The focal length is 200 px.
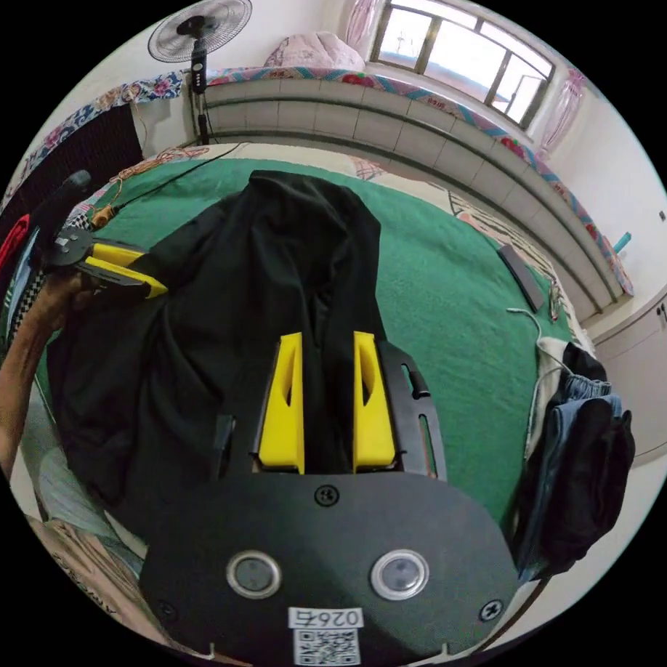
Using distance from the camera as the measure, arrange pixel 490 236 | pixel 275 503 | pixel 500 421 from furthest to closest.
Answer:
pixel 490 236 → pixel 500 421 → pixel 275 503

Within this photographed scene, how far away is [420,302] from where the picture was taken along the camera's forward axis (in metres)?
0.287

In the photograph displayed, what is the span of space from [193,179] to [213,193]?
0.403ft

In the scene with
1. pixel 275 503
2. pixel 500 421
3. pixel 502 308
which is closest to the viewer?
pixel 275 503

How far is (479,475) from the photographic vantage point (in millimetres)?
194

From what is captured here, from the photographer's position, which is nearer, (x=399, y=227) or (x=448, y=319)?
(x=448, y=319)

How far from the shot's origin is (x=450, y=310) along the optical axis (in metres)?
0.291

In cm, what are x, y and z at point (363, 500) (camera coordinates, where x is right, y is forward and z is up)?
(0.8, 4.2, -4.3)

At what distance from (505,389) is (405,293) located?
229 mm

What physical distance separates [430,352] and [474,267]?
0.813 ft

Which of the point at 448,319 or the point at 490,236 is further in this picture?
the point at 490,236

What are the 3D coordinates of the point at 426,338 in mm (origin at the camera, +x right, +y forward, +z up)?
(128, 262, -7)

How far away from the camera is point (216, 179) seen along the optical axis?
1.219ft

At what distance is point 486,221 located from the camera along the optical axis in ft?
1.590

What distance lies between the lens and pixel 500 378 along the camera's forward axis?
257 mm

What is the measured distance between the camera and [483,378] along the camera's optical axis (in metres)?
0.253

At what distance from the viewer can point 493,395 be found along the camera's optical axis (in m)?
0.244

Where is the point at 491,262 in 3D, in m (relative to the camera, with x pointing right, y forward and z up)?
(0.361, 0.367, 0.164)

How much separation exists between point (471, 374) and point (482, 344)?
62 mm

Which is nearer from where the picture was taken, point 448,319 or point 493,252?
point 448,319

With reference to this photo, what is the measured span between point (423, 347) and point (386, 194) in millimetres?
368

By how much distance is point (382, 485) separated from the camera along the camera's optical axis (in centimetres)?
4.5

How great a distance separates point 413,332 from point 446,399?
99 millimetres
